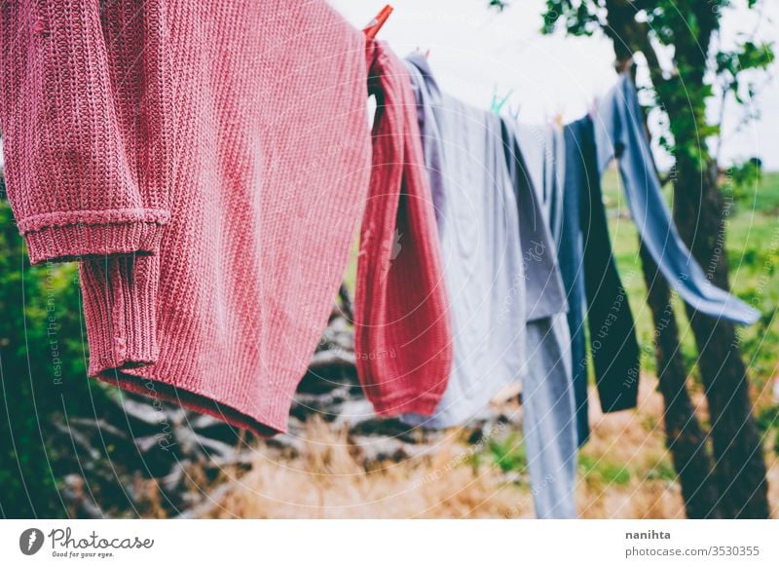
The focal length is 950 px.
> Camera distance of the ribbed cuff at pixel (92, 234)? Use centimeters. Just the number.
72.5
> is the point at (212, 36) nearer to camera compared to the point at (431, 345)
Yes
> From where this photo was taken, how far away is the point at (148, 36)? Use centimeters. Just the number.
75.0
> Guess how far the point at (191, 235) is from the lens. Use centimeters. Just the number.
77.6
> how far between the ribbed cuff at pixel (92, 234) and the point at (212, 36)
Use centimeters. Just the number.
20.2
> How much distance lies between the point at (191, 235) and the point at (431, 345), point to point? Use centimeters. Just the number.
29.2
